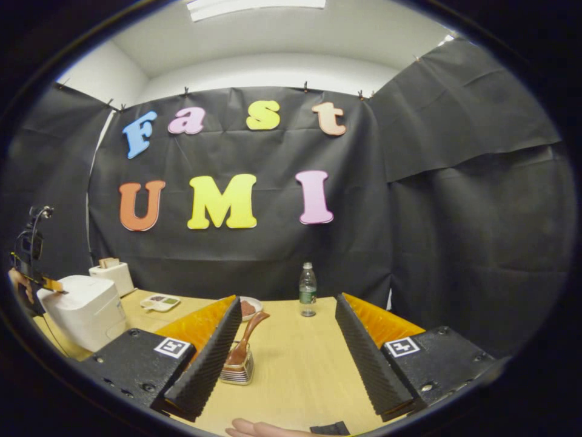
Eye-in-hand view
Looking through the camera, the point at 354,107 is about 43.3 inches away.
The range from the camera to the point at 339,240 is 37.3 inches.
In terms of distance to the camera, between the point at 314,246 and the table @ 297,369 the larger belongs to the point at 314,246.
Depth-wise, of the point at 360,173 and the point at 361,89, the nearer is the point at 360,173.
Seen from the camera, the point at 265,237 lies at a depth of 36.0 inches.
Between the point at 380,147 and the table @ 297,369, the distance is 49.0 inches.
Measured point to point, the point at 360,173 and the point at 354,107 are 24.2 inches apart.
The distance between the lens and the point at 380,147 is 40.1 inches.
